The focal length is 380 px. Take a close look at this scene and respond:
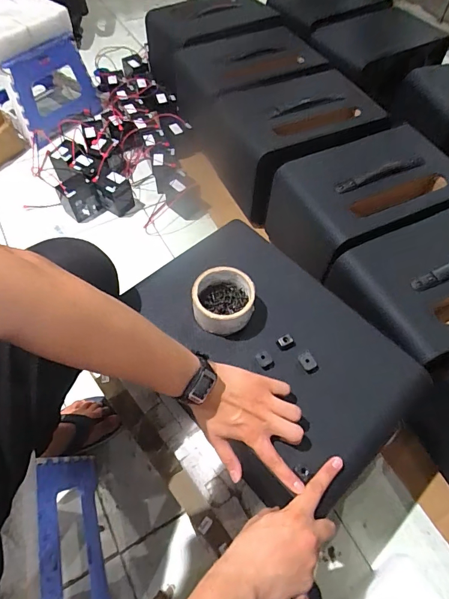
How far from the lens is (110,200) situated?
113.0 cm

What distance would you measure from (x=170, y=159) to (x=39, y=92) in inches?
26.14

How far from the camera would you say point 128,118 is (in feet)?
4.10

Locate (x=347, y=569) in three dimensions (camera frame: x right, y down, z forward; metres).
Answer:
(0.230, 0.504, 0.706)

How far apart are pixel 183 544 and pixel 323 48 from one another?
1.45m

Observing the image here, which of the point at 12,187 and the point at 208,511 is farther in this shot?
the point at 12,187

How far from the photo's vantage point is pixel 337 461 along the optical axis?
45.7cm

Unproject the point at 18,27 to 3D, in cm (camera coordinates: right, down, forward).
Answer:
(-61.5, -81.3, 113.1)

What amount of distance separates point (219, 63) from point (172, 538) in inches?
50.60

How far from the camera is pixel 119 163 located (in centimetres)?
124.2

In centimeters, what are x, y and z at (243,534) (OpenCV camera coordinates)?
(2.1, 25.8, 41.6)

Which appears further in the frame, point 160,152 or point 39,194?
point 39,194

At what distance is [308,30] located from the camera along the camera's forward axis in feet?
4.07

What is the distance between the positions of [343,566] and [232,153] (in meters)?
1.12

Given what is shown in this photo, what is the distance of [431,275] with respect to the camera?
2.398 ft

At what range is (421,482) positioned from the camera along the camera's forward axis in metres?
0.78

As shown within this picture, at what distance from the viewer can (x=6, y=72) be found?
116.2 centimetres

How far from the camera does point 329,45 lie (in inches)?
48.31

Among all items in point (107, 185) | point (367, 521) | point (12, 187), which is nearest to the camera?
point (367, 521)

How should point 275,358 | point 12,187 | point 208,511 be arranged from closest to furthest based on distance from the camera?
point 275,358, point 208,511, point 12,187

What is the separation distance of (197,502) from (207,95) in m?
1.16

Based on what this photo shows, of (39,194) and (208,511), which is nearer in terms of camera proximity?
(208,511)

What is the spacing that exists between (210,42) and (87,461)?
48.94 inches
